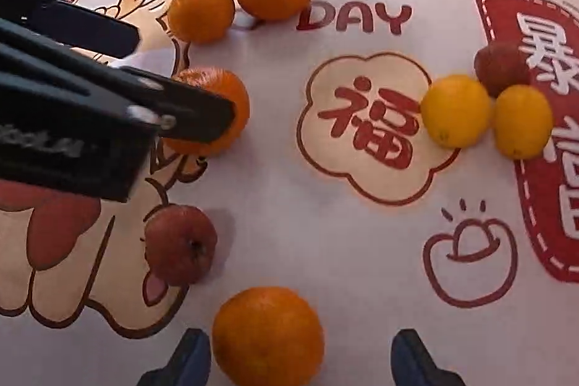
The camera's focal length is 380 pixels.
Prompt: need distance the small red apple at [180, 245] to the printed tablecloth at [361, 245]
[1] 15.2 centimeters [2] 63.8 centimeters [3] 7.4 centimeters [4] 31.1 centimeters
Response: [3] 7.4 centimeters

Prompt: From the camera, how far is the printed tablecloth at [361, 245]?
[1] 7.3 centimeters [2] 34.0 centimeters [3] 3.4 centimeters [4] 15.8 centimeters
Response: [4] 15.8 centimeters

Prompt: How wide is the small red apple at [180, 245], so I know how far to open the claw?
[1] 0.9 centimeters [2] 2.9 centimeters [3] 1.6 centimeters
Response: [2] 2.9 centimeters

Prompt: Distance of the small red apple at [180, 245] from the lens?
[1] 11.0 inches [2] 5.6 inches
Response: [2] 5.6 inches

